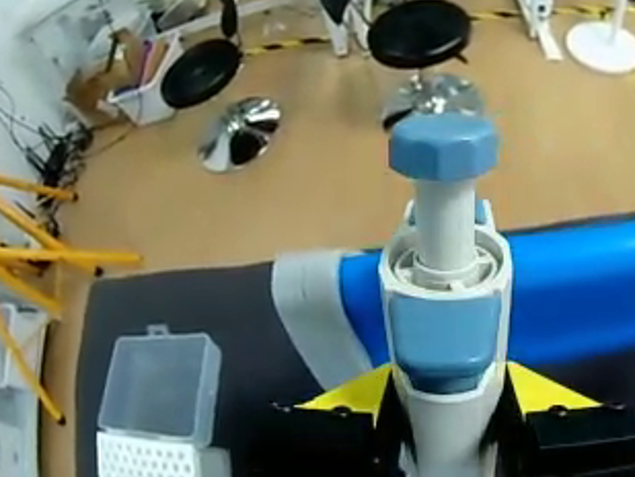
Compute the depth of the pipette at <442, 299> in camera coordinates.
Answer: 2.7 in
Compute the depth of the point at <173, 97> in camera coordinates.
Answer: 54.9 in
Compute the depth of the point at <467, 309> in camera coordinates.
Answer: 2.7 in
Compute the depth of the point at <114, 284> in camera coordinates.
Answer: 21.0 in
